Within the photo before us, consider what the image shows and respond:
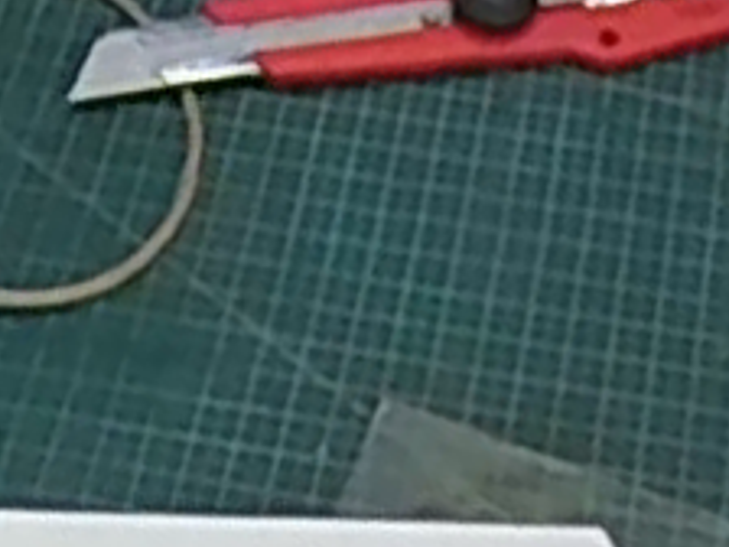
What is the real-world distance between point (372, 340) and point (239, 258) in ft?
0.13

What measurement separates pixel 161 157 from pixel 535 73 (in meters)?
0.10

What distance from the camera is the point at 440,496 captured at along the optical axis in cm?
45.6

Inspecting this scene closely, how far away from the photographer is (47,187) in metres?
0.51

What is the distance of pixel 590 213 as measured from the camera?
19.77 inches

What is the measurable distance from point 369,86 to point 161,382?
0.10 metres

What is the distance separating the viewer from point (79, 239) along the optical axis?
1.631 ft

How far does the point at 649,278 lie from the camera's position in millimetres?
495

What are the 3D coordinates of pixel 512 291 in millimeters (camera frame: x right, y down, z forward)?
(35, 4, 490)

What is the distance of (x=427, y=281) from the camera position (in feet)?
1.61

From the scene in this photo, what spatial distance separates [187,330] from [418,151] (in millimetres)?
77

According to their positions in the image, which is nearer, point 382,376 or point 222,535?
point 222,535

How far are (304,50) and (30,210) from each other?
0.08 metres

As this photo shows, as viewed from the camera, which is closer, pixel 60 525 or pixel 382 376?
pixel 60 525

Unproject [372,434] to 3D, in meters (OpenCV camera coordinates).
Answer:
(0.002, 0.036, 0.465)

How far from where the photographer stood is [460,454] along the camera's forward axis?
1.516 feet

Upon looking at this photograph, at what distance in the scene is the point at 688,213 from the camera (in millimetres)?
505

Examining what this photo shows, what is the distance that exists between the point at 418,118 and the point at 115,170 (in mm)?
77

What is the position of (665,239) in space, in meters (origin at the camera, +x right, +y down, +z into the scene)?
(0.073, -0.008, 0.500)

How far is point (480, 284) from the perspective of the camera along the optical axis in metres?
0.49
